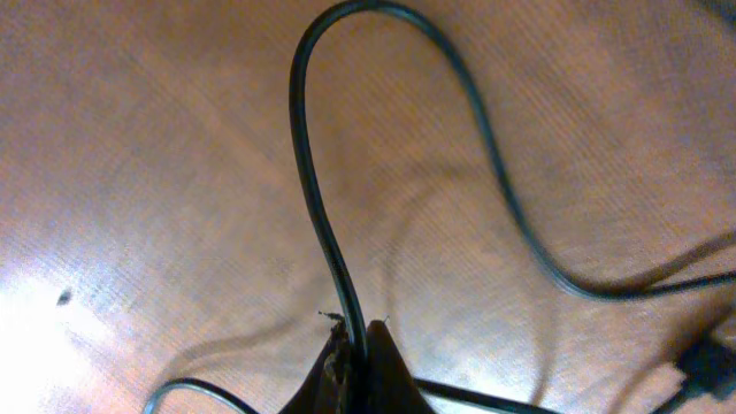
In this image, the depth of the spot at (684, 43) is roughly 106mm.
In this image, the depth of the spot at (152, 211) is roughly 126mm.
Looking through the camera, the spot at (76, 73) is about 116mm away.
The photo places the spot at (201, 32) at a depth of 110mm.
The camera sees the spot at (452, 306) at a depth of 129mm.
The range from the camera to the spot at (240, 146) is 120mm.
